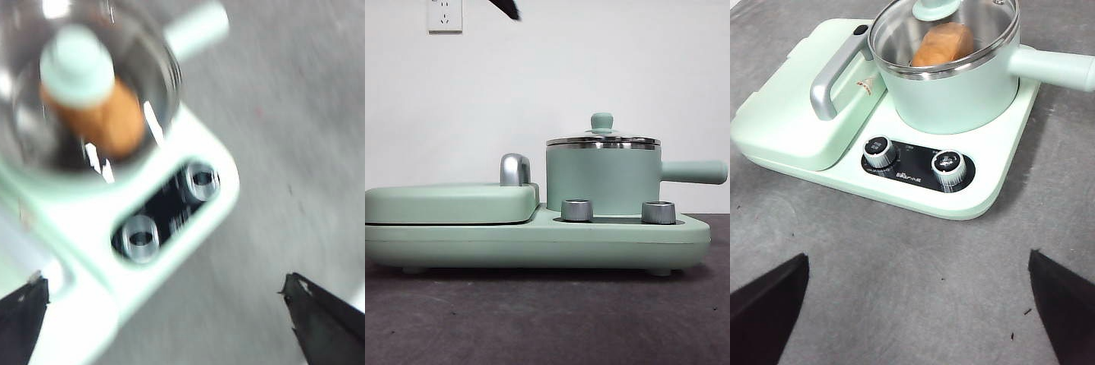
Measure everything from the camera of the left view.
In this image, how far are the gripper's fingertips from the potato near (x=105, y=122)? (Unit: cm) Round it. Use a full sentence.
The potato near (x=105, y=122) lies roughly 19 cm from the fingertips.

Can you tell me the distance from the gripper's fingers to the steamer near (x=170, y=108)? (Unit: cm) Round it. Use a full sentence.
The distance from the fingertips to the steamer near (x=170, y=108) is 19 cm.

